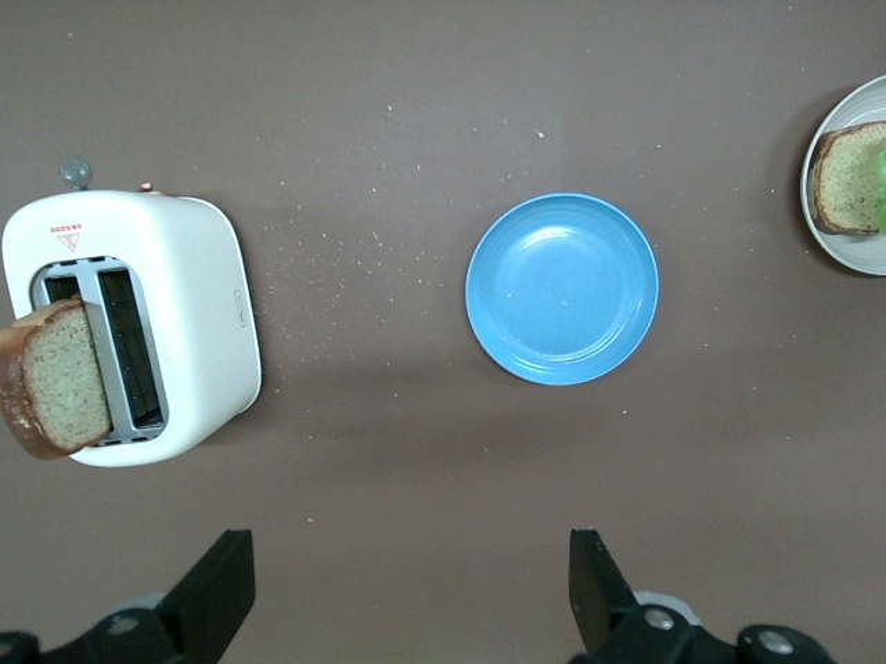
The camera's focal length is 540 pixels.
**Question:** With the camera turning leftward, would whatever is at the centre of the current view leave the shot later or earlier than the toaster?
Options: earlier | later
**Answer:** earlier

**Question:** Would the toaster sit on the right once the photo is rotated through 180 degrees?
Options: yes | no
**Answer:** yes

